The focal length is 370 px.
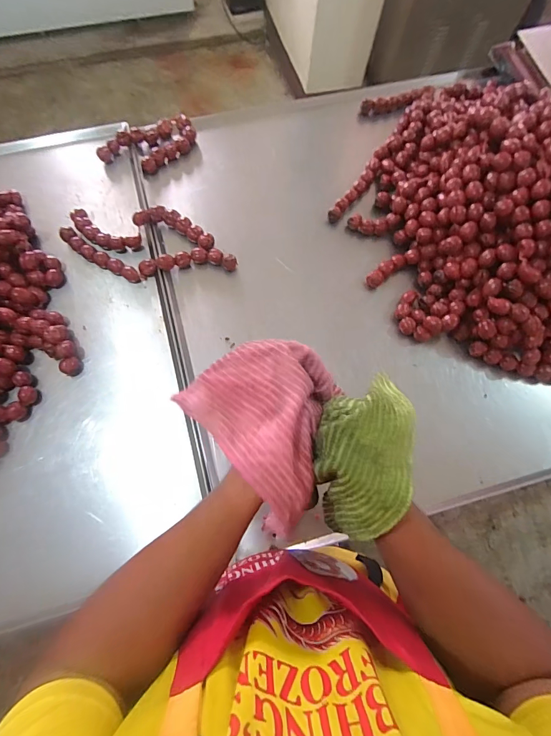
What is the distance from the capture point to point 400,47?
1910mm

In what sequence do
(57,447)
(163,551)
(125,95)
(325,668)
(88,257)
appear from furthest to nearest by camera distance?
1. (125,95)
2. (88,257)
3. (57,447)
4. (163,551)
5. (325,668)

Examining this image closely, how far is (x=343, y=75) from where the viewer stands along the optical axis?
204.1cm

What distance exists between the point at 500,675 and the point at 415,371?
0.54m

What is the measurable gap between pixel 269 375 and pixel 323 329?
51.2 centimetres

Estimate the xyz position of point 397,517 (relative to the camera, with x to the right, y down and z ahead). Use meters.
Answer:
(0.113, 0.140, 0.340)

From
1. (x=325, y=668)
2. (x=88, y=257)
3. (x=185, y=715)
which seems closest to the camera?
(x=185, y=715)

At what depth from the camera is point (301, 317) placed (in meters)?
0.86

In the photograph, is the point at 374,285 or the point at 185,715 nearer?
the point at 185,715

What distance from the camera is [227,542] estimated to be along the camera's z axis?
1.216 feet

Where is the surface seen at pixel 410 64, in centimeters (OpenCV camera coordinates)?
(69.0, -155.1, 195.2)

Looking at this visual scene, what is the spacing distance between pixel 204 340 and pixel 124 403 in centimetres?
21.1

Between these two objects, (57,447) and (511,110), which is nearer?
(57,447)

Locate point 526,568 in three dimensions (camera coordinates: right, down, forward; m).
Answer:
(1.015, 0.812, 1.485)

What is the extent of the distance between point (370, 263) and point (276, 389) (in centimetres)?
65.9

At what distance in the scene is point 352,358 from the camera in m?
0.80

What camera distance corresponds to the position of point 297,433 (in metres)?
0.34

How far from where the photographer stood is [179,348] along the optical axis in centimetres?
77.0

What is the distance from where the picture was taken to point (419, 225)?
2.789 ft

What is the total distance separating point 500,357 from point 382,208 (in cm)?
45.1

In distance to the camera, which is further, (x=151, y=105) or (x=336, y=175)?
(x=151, y=105)

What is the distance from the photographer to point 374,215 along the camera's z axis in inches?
37.46

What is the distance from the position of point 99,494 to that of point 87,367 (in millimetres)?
265
